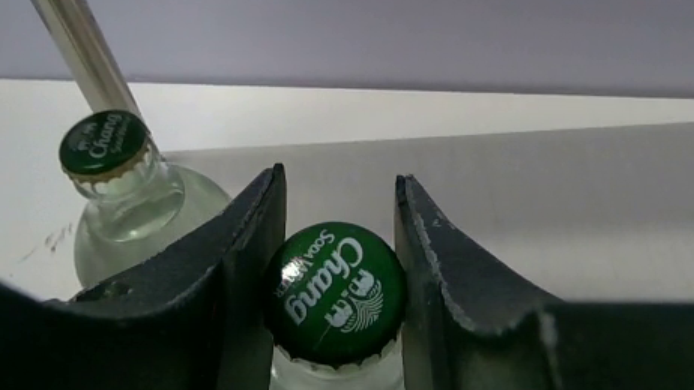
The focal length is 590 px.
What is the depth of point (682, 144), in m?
0.38
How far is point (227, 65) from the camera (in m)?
0.53
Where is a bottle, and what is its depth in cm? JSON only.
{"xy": [147, 201], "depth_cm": 20.6}
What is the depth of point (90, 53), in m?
0.31
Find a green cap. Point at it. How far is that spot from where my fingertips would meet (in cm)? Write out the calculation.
Where the fingertips would meet: at (343, 186), depth ≈ 14.9 cm
Green cap: at (104, 143), depth ≈ 18.4 cm
Ahead = object depth - fingertip depth = 18.4 - 14.9 = 3.5 cm
Right of the fingertips ≈ -7.7 cm
Down from the fingertips ≈ -0.9 cm
Straight-line distance = sqrt(ahead^2 + right^2 + down^2) = sqrt(3.5^2 + (-7.7)^2 + (-0.9)^2) = 8.5 cm
